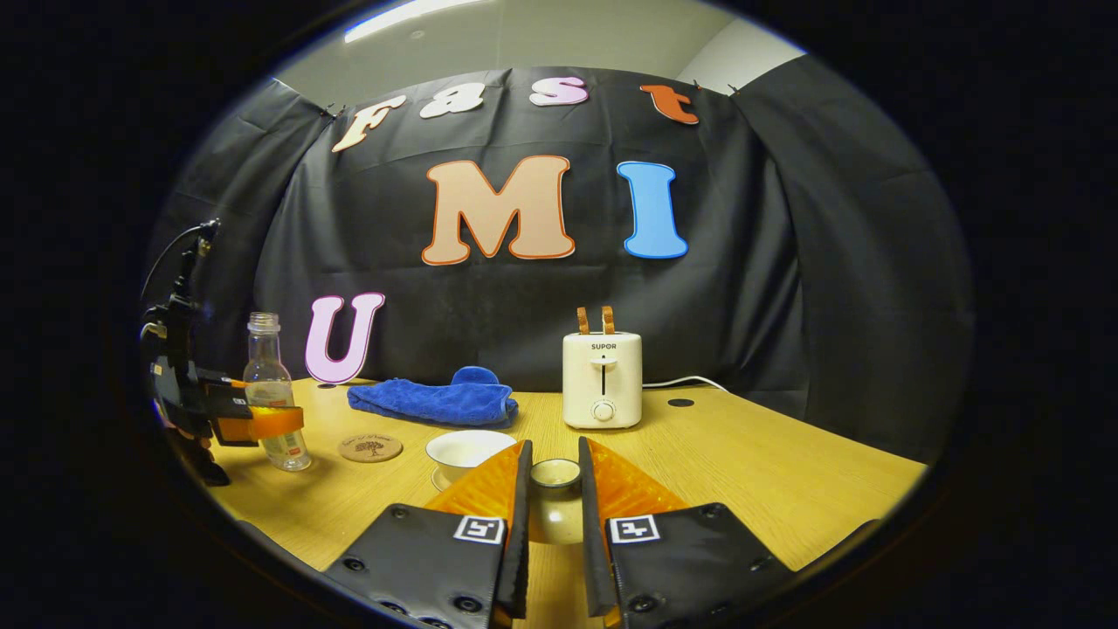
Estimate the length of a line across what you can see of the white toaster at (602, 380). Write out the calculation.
Actual size: about 12.6 cm
Edge pixels: (562, 380), (642, 380)
Size in pixels = 642 - 562 = 80 px
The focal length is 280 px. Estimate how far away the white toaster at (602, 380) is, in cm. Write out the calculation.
Distance = focal length * actual size / size in pixels = 280 * 12.6 / 80 = 44.1 cm
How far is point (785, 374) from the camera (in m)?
0.594
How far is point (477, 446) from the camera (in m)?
0.264
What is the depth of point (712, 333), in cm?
63.7
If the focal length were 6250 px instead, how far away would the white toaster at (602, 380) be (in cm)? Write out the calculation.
Distance = focal length * actual size / size in pixels = 6250 * 12.6 / 80 = 984.4 cm
